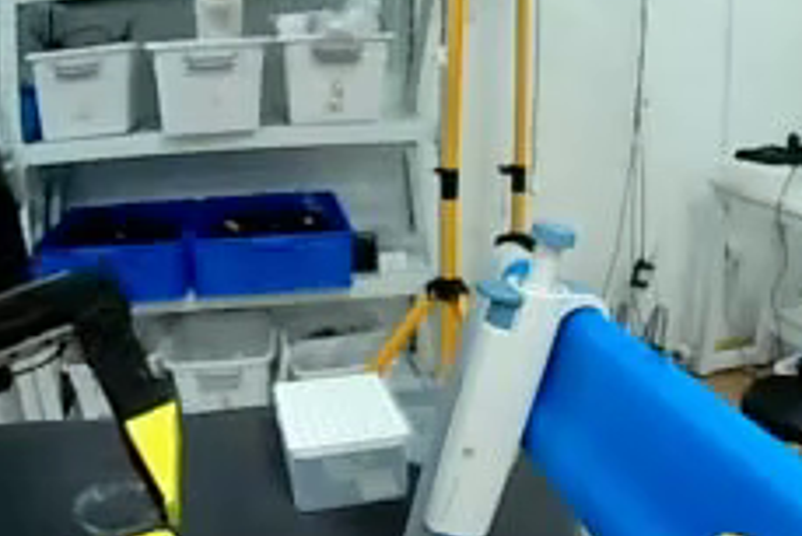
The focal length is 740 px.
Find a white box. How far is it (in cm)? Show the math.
Location: (344, 432)
Edge pixels: (285, 449), (406, 430)
Apparent size = √((406 - 285)² + (449 - 430)²) = 122 px
Real size ≈ 10.3 cm
Distance from the camera = focal length × real size / apparent size = 740 × 10.3 / 122 = 62.5 cm
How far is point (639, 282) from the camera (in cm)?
261.2
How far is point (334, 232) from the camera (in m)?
1.862
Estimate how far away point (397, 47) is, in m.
2.219
